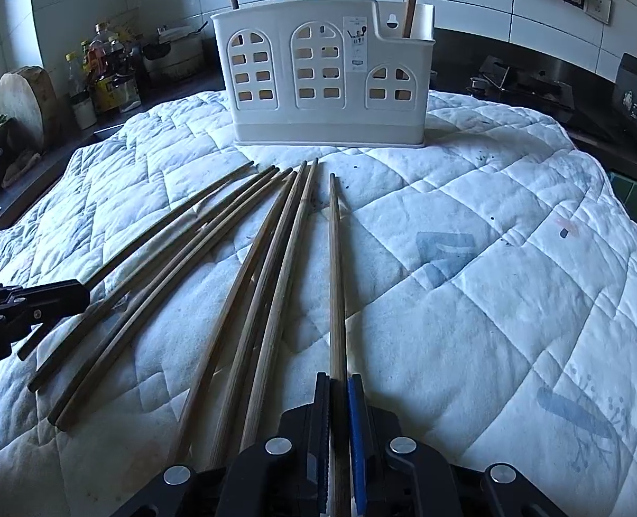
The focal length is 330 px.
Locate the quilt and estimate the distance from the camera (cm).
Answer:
(519,259), 17.4 cm

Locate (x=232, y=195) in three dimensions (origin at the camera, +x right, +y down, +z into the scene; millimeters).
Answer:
(-64, -49, 236)

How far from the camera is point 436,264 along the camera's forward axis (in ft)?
0.574

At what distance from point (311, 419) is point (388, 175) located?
0.205 m

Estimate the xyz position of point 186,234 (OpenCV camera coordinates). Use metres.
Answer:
(-0.089, -0.018, 0.208)

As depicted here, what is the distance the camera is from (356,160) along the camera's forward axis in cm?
27.0

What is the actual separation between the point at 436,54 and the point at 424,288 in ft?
3.111

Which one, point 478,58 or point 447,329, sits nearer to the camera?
point 447,329

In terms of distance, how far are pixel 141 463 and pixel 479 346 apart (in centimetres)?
16.2

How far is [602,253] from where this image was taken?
0.173m

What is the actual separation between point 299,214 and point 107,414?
0.528ft

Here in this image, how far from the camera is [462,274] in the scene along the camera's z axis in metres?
0.168

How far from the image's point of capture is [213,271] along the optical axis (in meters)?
0.183

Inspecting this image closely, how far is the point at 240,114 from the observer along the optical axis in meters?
0.297

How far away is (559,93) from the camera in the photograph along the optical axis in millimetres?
542

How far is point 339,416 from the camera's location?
10.7cm

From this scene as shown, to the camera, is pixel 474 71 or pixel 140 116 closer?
pixel 140 116

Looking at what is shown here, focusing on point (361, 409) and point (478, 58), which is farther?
point (478, 58)

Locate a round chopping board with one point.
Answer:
(26, 99)
